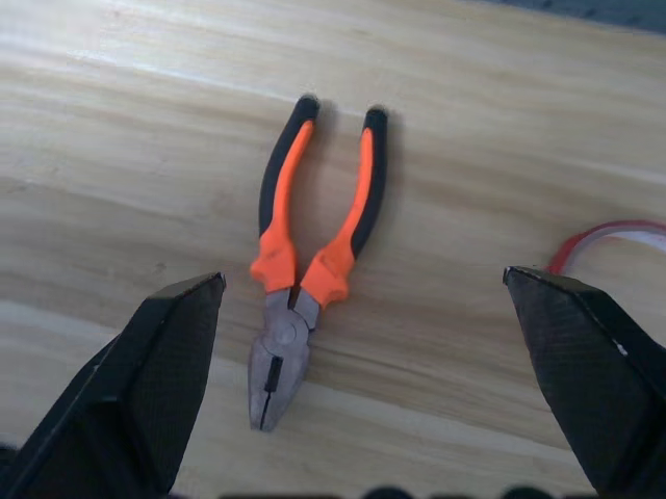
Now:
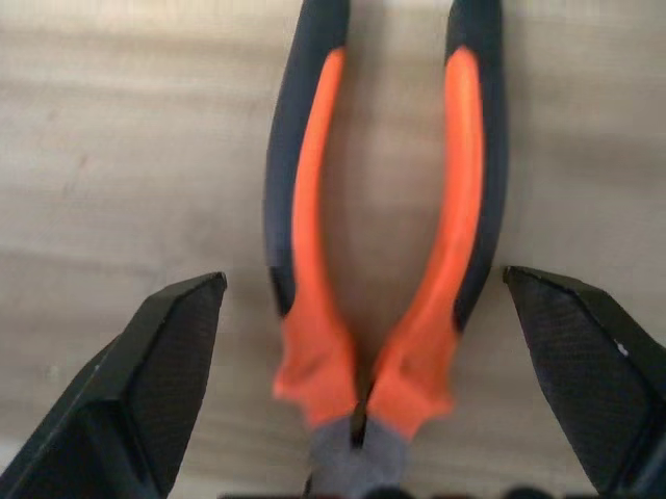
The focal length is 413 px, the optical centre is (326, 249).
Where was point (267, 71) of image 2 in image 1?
[273, 132]
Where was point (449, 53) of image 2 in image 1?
[362, 132]
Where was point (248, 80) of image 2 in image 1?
[263, 134]
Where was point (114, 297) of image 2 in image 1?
[161, 233]
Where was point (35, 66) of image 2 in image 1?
[154, 114]
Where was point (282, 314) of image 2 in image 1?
[261, 235]
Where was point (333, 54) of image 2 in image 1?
[305, 124]
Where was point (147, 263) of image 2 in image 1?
[186, 216]
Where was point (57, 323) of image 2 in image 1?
[121, 244]
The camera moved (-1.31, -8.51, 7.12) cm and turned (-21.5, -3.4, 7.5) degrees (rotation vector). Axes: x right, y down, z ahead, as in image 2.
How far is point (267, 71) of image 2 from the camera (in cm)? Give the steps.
Same point in image 1: (273, 132)
Lens distortion: small
Corrected for the turn = (273, 132) rotated by (21.5, 3.4, -7.5) degrees = (261, -55)
Shift in y = -55 - 71 = -126 px
Pixels from centre = -55 - 249 = -304 px
Depth = (focal length * move down - pixels from centre * move ahead) / shift = (413 * (-8.51) - (-304) * 7.12) / (-126) = (-3514.63 - (-2164.48)) / (-126) = -1350.15 / (-126) = 10.7 cm
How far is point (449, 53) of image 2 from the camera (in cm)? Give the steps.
Same point in image 1: (362, 132)
Lens distortion: small
Corrected for the turn = (362, 132) rotated by (21.5, 3.4, -7.5) degrees = (367, -74)
Shift in y = -74 - 53 = -127 px
Pixels from centre = -74 - 249 = -323 px
Depth = (focal length * move down - pixels from centre * move ahead) / shift = (413 * (-8.51) - (-323) * 7.12) / (-127) = (-3514.63 - (-2299.76)) / (-127) = -1214.87 / (-127) = 9.6 cm
